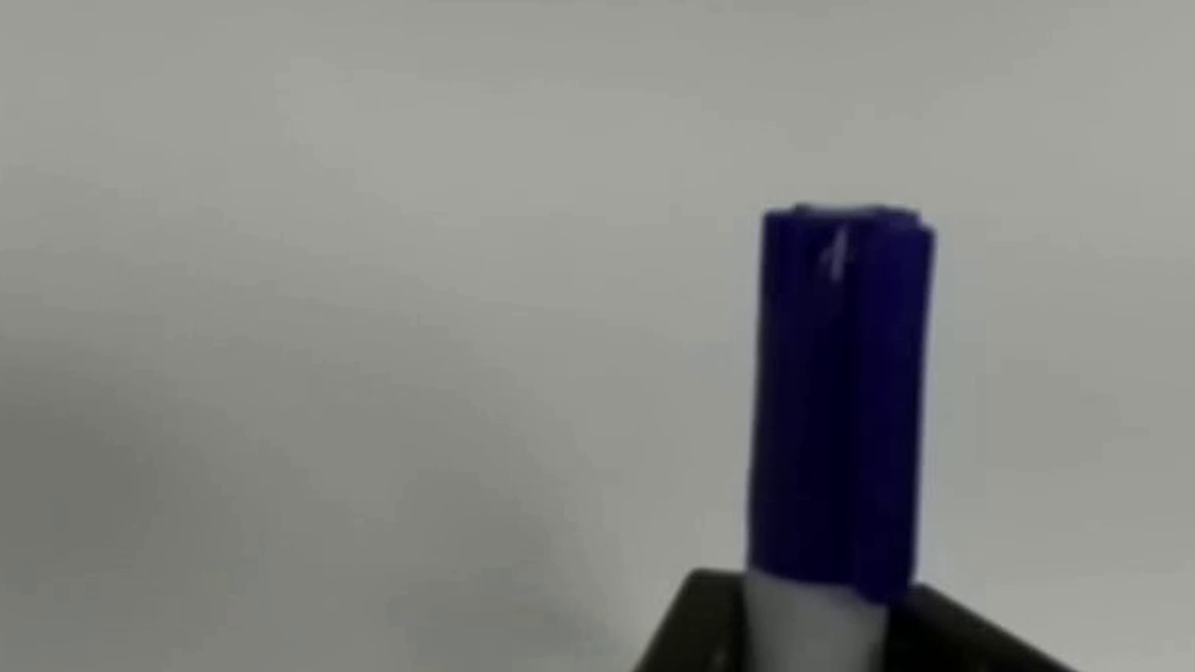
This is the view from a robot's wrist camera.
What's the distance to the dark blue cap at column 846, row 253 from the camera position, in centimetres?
15.1
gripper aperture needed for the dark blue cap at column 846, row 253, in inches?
0.7
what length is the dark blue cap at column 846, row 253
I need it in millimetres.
40
